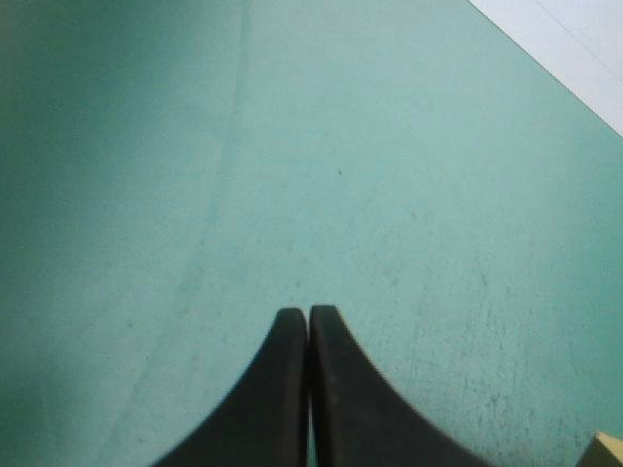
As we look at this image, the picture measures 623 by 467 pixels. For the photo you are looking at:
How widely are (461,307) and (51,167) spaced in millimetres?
281

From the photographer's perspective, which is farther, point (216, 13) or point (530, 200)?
point (530, 200)

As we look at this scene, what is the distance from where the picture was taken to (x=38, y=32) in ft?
0.893

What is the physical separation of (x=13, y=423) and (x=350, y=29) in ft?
1.091

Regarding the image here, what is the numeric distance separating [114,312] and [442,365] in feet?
0.708

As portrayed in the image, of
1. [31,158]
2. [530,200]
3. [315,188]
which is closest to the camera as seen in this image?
[31,158]

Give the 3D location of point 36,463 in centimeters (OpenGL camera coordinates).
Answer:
(-11.4, -9.5, -22.7)

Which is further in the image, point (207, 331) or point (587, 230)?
point (587, 230)

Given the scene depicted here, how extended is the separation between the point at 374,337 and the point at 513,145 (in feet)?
0.810

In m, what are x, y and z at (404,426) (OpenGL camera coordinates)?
(0.012, -0.026, -0.073)

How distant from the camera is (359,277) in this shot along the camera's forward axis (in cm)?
34.6

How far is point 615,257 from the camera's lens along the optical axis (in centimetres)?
52.1

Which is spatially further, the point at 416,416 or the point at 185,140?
the point at 185,140

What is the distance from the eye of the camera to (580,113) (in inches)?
22.14

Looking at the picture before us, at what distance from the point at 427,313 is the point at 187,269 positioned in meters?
0.172

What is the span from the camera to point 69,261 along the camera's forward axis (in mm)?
253

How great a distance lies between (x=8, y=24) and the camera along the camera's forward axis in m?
0.265

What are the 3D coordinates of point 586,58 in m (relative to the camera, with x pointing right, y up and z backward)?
(0.275, 0.176, -0.536)

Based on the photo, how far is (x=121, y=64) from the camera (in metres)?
0.293

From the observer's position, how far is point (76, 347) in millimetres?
246

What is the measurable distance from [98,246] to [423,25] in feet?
1.102

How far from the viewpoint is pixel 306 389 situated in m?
0.101

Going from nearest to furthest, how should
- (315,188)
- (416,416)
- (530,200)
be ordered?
(416,416) < (315,188) < (530,200)
